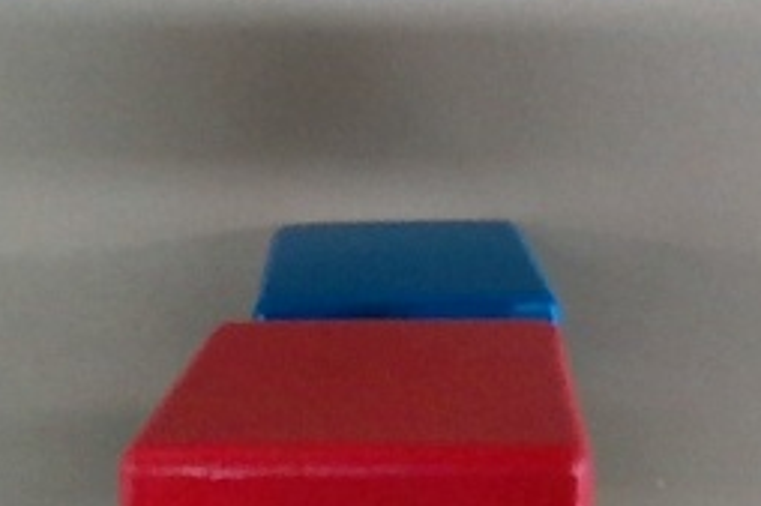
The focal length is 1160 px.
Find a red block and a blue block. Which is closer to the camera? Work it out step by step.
Red block: pixel (355, 501), depth ≈ 12.2 cm
Blue block: pixel (408, 267), depth ≈ 20.3 cm
Compare the depths: 12.2 < 20.3
Closer: red block
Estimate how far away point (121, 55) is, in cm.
21.7
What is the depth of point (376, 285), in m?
0.194
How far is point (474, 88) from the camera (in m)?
0.224
